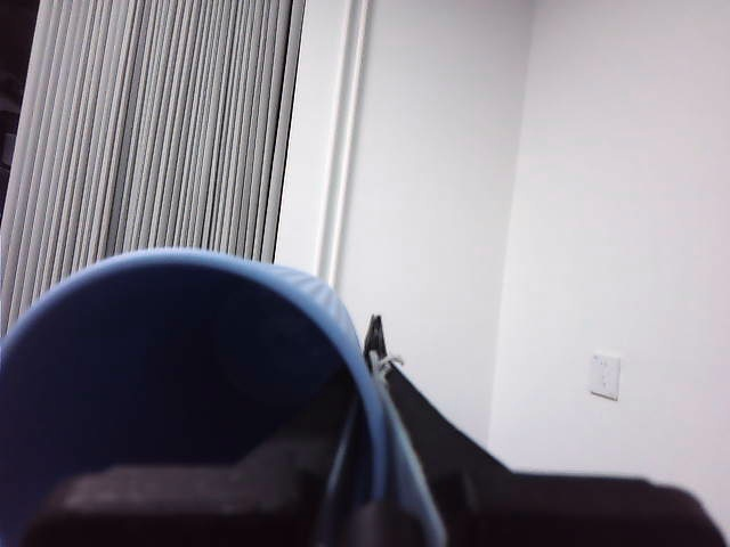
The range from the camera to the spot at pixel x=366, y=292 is 150 centimetres.
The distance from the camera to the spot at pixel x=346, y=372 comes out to 12 centimetres.
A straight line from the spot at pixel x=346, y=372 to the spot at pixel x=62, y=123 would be 174 centimetres long.
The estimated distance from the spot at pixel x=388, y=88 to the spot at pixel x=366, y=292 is 60 centimetres.
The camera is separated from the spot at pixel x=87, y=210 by 155 centimetres.
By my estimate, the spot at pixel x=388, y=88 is 152 centimetres from the camera.
